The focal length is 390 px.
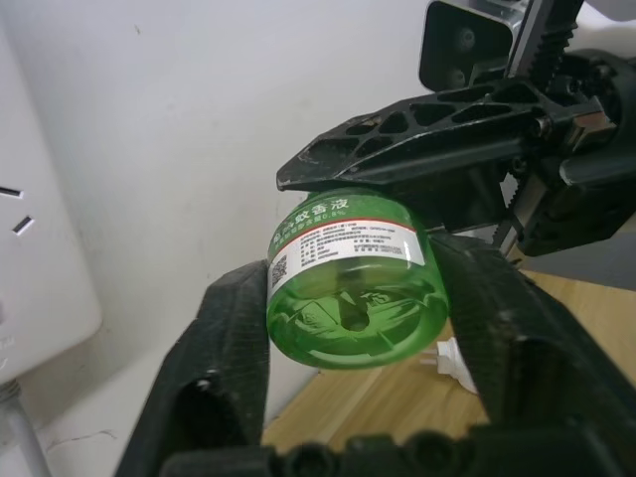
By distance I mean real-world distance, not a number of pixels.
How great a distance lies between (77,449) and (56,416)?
1.11 inches

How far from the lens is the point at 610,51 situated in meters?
0.10

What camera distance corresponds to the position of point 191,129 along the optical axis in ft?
0.77

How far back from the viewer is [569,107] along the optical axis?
0.10 m

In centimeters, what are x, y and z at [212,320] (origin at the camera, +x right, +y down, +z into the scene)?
(-2.0, 1.5, 7.3)

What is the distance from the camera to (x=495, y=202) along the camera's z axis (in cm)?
11.5

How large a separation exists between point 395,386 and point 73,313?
255mm

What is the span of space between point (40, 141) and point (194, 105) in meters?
0.10

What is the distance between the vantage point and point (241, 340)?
0.07 m

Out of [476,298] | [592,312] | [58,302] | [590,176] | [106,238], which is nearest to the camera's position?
[476,298]

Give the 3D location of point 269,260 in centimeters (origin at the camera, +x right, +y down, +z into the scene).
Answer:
(-1.2, 0.5, 9.7)

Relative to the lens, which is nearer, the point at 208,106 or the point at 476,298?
the point at 476,298

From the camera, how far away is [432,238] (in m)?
0.10

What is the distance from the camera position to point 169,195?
0.761ft

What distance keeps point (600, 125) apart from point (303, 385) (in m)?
0.30

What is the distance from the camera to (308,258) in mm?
84

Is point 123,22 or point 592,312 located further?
point 592,312

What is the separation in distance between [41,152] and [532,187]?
0.17 metres

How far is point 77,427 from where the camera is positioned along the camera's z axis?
0.677 ft

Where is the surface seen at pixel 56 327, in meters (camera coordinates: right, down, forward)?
(-0.107, 0.036, 0.157)

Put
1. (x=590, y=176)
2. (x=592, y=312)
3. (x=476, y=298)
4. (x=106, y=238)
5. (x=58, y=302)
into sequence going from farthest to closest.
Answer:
1. (x=592, y=312)
2. (x=106, y=238)
3. (x=58, y=302)
4. (x=590, y=176)
5. (x=476, y=298)

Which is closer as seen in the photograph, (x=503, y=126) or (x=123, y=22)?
(x=503, y=126)
